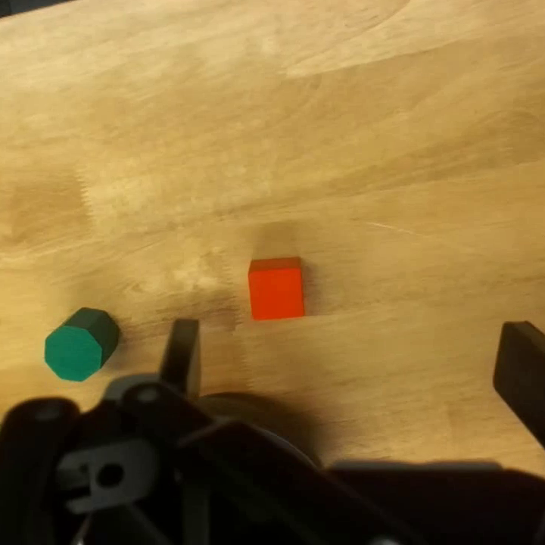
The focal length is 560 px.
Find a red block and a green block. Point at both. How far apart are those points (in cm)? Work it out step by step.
Red block: at (276, 288), depth: about 34.0 cm
Green block: at (75, 351), depth: about 35.3 cm
Difference across the image: about 13.3 cm
Depth difference = 35.3 - 34.0 = 1.3 cm
Distance = sqrt(difference across the image^2 + depth difference^2) = sqrt(13.3^2 + 1.3^2) = 13.4 cm
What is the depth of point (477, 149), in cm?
33.6
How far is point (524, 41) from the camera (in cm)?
31.8
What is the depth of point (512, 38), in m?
0.318
